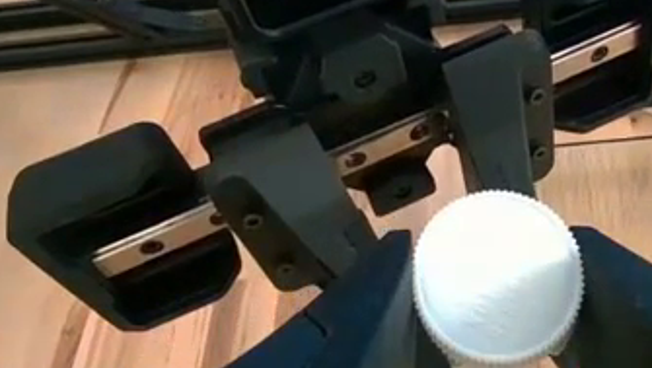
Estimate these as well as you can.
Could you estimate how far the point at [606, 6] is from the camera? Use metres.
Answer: 0.176 metres
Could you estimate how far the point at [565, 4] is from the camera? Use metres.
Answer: 0.173 metres
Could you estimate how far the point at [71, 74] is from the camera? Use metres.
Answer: 0.609 metres
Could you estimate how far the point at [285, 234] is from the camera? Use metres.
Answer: 0.163 metres
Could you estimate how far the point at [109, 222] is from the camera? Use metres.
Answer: 0.174 metres
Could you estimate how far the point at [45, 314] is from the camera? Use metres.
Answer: 0.472 metres
